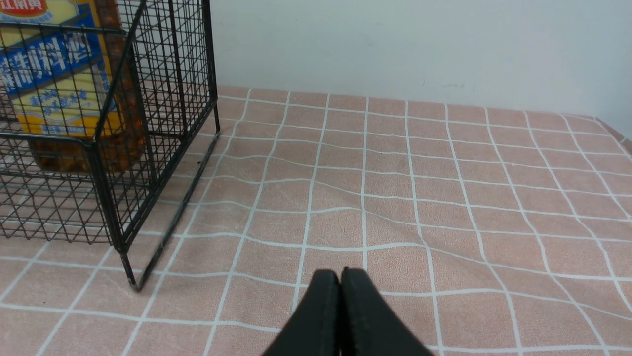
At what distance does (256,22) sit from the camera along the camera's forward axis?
1.801 ft

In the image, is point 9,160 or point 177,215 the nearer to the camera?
point 177,215

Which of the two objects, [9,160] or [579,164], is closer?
[9,160]

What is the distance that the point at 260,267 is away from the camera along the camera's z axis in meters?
0.331

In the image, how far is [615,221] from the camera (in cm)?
40.4

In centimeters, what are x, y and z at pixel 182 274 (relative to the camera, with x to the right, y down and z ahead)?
(-10.2, 6.3, 32.1)

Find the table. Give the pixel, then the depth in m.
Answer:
(444, 197), 0.419 m

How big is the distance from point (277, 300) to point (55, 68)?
0.214 meters

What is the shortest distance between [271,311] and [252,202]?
12.2 centimetres

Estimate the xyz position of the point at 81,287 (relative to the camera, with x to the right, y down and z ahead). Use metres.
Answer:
(-0.166, 0.069, 0.306)

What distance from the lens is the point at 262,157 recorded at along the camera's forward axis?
1.507 ft

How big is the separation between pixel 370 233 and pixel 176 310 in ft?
0.526

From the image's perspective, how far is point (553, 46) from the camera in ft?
1.754

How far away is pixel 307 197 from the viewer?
16.01 inches

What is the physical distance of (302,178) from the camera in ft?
1.417

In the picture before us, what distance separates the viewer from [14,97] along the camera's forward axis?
0.318 m

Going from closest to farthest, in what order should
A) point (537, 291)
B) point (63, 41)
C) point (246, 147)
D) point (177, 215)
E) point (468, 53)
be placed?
point (63, 41)
point (537, 291)
point (177, 215)
point (246, 147)
point (468, 53)

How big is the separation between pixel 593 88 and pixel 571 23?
9.3 centimetres
